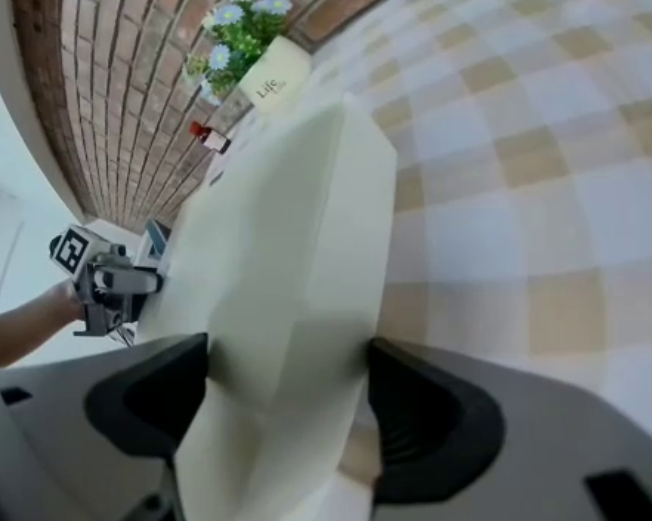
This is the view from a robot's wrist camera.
Work out whether the point at (x=169, y=142) or the point at (x=426, y=369) is the more distant one. The point at (x=169, y=142) is the more distant one.
Measure the point at (x=320, y=341) to the point at (x=169, y=142), straight line. Give it in millimeters. No need to be exact. Around 782mm.
Report the depth value at the point at (x=315, y=222). Give it in millimeters. No need to be exact. The camera is 76mm from the point at (x=315, y=222).
